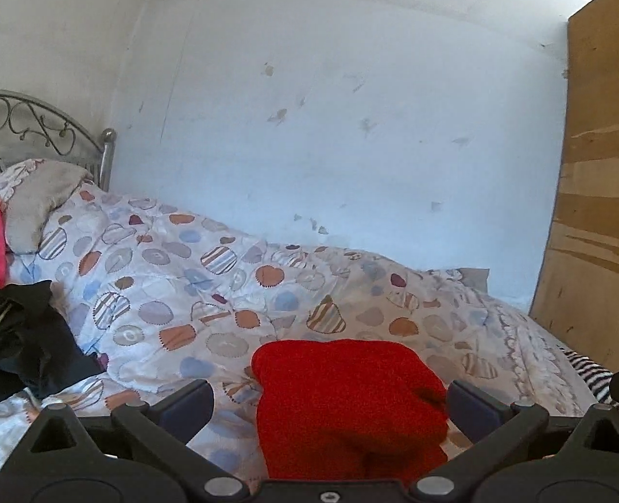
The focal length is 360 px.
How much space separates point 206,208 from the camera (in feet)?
5.64

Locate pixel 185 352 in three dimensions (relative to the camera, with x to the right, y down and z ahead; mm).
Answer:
(-188, 148, 507)

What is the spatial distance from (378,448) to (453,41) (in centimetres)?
182.2

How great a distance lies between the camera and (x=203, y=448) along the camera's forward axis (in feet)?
1.06

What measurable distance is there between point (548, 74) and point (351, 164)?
117.2 centimetres

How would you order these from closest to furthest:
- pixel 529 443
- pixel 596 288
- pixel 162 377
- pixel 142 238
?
pixel 529 443 → pixel 162 377 → pixel 142 238 → pixel 596 288

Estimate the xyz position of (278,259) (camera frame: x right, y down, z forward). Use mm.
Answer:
(-69, 17, 806)

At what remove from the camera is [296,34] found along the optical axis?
156.3 centimetres

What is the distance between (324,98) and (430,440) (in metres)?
1.58

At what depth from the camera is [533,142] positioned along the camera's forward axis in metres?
1.46

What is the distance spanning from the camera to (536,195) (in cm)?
149.1

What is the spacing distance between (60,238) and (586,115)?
6.527ft

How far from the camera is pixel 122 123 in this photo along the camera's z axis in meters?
1.72

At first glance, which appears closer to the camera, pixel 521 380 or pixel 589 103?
pixel 521 380

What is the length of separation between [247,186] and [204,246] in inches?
35.99

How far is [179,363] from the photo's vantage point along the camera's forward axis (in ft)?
1.58

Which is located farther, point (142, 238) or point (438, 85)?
point (438, 85)

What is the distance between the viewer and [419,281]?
876 mm

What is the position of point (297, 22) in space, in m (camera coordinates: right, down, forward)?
(-0.078, -1.158, 1.554)

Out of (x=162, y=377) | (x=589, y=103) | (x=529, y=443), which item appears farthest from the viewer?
(x=589, y=103)

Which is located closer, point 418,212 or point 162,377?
point 162,377

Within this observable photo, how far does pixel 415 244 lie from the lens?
1606mm

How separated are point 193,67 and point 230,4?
0.41 meters
